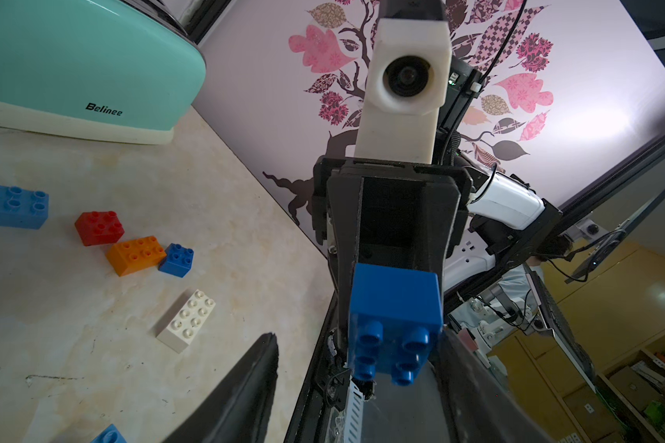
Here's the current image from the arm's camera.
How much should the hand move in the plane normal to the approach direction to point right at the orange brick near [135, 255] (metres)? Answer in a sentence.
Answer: It's 0.257m left and 0.105m down.
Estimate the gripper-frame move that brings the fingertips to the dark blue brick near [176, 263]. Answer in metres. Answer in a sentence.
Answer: Move 0.234m left, 0.138m down and 0.210m forward.
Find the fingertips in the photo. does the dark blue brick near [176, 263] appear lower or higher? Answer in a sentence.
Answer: In the photo, the dark blue brick near [176, 263] appears higher than the fingertips.
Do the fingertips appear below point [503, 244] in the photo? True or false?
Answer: True.
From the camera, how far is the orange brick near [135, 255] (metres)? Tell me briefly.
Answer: 0.307m from the camera.
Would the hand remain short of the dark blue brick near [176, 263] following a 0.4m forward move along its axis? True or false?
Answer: false
